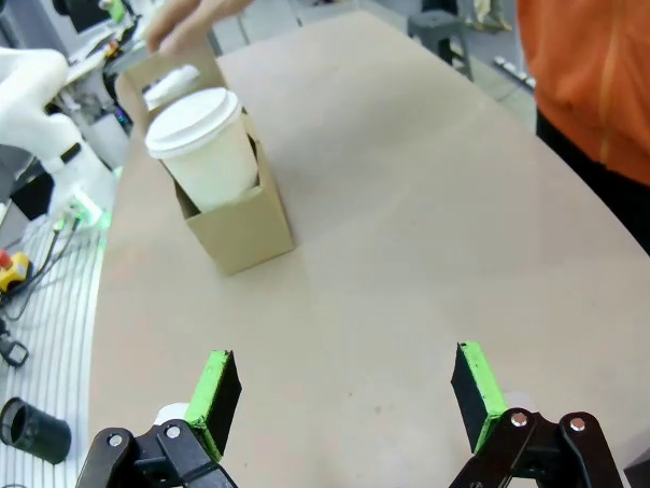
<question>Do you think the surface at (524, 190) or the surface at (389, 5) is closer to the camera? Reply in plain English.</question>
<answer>The surface at (524, 190) is nearer.</answer>
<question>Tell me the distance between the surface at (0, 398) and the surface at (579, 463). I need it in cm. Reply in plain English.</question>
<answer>approx 90.3 centimetres</answer>
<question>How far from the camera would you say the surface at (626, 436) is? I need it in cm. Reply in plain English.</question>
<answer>Estimated at 20.9 centimetres.</answer>
